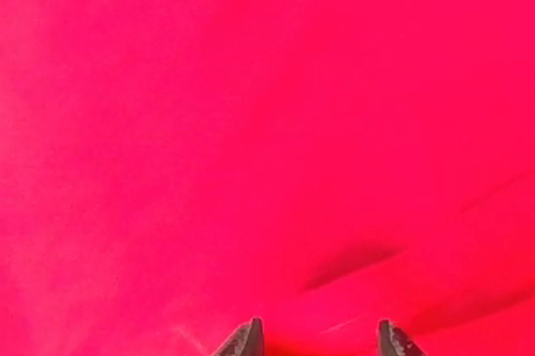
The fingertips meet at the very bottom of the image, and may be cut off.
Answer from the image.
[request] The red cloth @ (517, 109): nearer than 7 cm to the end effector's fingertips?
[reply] No.
